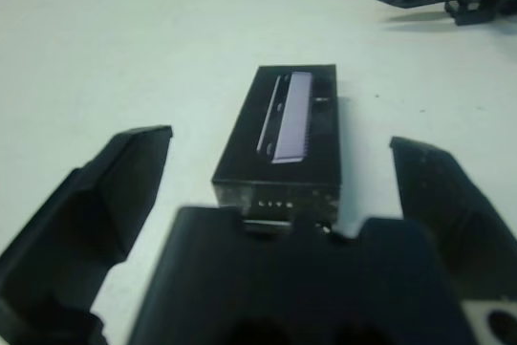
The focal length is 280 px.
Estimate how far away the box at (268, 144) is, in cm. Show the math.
True size ~ 5.3 cm
Opposite edges: (227, 144), (338, 144)
Size in pixels = 338 - 227 = 111 px
Distance = focal length * true size / size in pixels = 280 * 5.3 / 111 = 13.4 cm
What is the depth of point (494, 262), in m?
0.07
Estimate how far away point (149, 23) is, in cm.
30.5
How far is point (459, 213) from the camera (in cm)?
7.4
